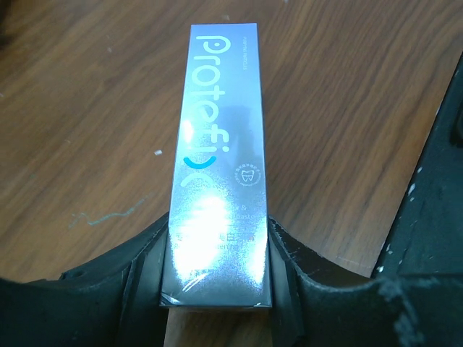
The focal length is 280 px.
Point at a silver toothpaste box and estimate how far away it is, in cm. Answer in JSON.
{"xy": [215, 262], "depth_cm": 11.2}
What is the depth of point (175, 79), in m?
0.244
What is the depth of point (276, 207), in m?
0.180
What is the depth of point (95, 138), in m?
0.222
